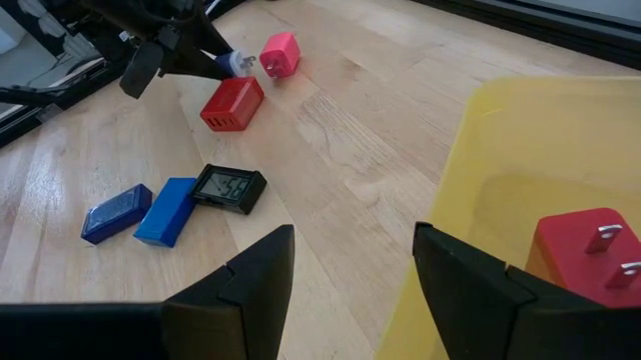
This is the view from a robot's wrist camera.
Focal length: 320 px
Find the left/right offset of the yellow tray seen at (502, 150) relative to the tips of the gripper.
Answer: 9.8 cm to the right.
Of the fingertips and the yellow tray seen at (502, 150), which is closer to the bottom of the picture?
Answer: The fingertips.
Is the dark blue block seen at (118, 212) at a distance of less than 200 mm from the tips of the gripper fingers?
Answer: No.
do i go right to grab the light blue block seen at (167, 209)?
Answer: No.
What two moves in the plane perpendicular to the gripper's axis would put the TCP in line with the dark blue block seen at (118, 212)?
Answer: 19.7 cm to the left, then 7.3 cm down.
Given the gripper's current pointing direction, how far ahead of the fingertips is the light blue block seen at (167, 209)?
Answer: Approx. 15.2 cm.
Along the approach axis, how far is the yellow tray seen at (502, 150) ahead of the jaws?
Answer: Approx. 9.2 cm.
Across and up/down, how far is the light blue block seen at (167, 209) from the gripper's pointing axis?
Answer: 14.1 cm to the left, then 6.1 cm down.
